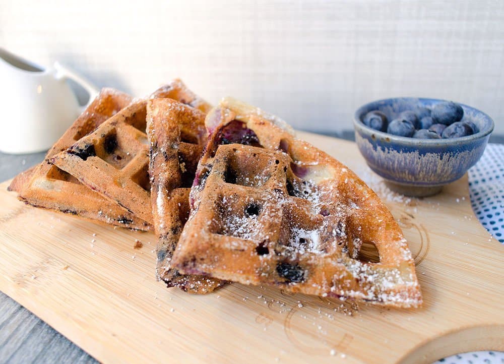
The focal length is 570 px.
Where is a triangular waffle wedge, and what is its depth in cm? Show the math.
Position in the image: (289, 216)
Opposite edges: (200, 165), (420, 294)
Apparent size = sqrt((420 - 200)**2 + (294 - 165)**2) = 255 px
Physical size ~ 11.4 cm
Depth = focal length * physical size / apparent size = 570 * 11.4 / 255 = 25.5 cm
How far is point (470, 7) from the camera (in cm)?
39.0
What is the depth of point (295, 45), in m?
0.427
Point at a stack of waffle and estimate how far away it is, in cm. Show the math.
Position in the image: (224, 197)
Opposite edges: (61, 140), (412, 264)
Apparent size = sqrt((412 - 61)**2 + (264 - 140)**2) = 372 px
Physical size ~ 17.9 cm
Depth = focal length * physical size / apparent size = 570 * 17.9 / 372 = 27.4 cm
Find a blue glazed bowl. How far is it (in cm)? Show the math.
Position in the image: (419, 154)
Opposite edges: (357, 143), (482, 154)
Apparent size = sqrt((482 - 357)**2 + (154 - 143)**2) = 125 px
Physical size ~ 6.7 cm
Depth = focal length * physical size / apparent size = 570 * 6.7 / 125 = 30.6 cm
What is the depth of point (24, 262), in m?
0.272
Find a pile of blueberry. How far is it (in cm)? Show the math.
Position in the image: (424, 122)
Opposite edges: (364, 122), (474, 123)
Apparent size = sqrt((474 - 364)**2 + (123 - 122)**2) = 110 px
Physical size ~ 6.2 cm
Depth = focal length * physical size / apparent size = 570 * 6.2 / 110 = 32.1 cm
